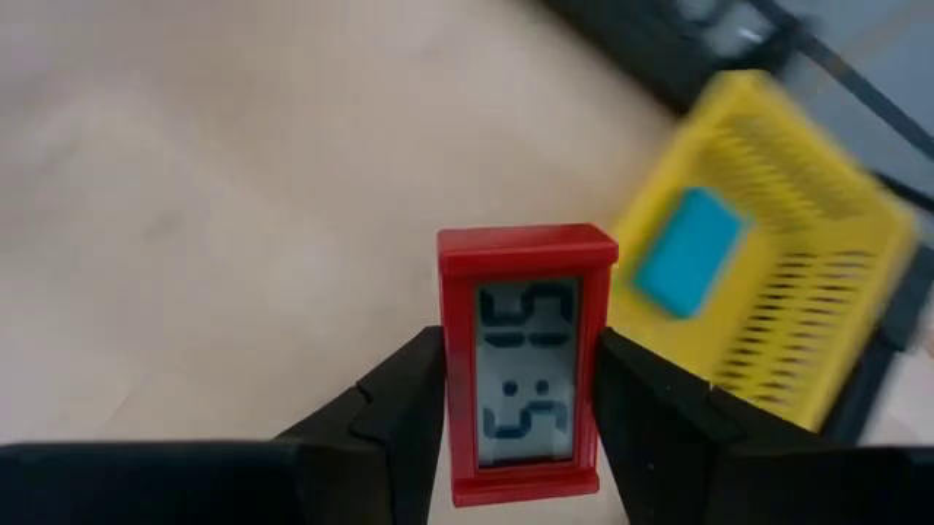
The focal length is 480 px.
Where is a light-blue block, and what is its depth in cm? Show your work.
Position in the image: (692, 248)
Edge pixels: (660, 303), (721, 202)
Size in the image = √((721 − 660)² + (303 − 202)²) = 118 px
Real size ≈ 6.3 cm
Depth = focal length × real size / size in the image = 480 × 6.3 / 118 = 25.6 cm
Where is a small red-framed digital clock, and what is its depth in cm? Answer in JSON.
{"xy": [527, 271], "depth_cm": 9.5}
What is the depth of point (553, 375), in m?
0.10
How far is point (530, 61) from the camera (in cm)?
25.5
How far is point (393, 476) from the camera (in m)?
0.06
